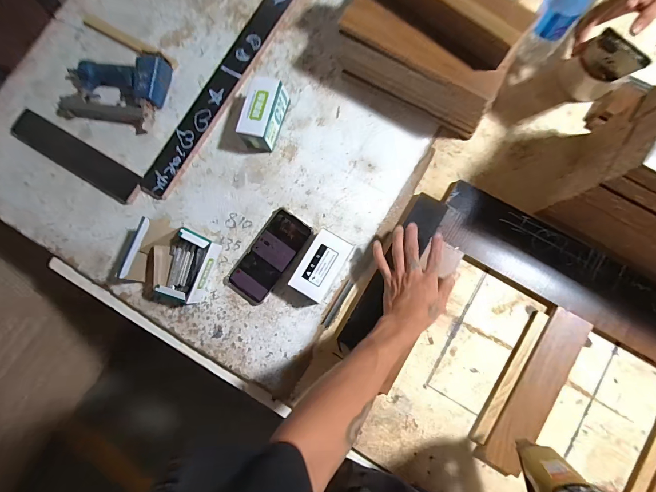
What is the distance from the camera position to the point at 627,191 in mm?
402

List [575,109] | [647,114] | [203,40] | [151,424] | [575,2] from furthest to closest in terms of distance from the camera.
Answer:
[151,424] → [203,40] → [575,109] → [575,2] → [647,114]

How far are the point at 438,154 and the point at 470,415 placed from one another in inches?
17.88

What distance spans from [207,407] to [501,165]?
1.632 metres

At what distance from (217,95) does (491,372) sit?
700 mm

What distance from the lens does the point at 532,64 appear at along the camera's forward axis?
0.594 meters

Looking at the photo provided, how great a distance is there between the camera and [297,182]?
0.595 m

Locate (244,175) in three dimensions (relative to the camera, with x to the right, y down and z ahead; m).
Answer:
(-0.157, -0.132, 0.604)

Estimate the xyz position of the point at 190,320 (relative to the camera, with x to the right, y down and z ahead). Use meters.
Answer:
(-0.246, 0.132, 0.573)

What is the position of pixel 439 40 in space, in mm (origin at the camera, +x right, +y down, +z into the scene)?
(182, -336, 523)

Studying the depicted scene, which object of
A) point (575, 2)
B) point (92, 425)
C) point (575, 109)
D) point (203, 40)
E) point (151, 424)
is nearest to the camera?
point (575, 2)

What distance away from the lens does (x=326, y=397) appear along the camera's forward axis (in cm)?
35.8

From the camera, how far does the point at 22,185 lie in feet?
2.092

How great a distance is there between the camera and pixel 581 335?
52.0 centimetres

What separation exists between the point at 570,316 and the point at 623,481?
0.851 feet

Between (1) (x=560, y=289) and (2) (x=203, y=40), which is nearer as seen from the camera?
(1) (x=560, y=289)

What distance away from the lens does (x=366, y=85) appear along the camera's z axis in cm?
61.1

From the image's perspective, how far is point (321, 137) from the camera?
0.607 m

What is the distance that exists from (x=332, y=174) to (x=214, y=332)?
0.354 metres

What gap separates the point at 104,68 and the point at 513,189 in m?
0.805

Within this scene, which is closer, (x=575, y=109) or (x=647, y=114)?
(x=647, y=114)

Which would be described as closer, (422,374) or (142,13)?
(422,374)

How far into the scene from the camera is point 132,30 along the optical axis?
2.201ft
